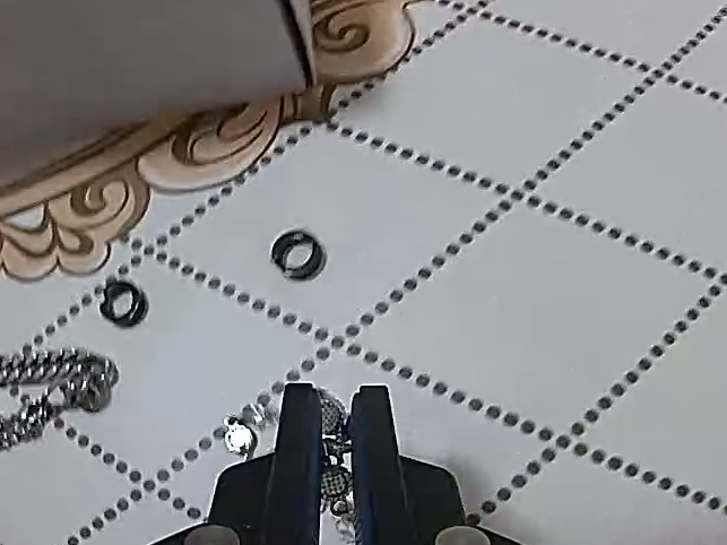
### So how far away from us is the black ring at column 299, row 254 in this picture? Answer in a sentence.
I'd say 0.192m.

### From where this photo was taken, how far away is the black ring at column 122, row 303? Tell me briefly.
Estimated at 0.196m.

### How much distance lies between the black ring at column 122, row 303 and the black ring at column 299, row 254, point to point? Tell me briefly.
Somewhere around 0.054m.

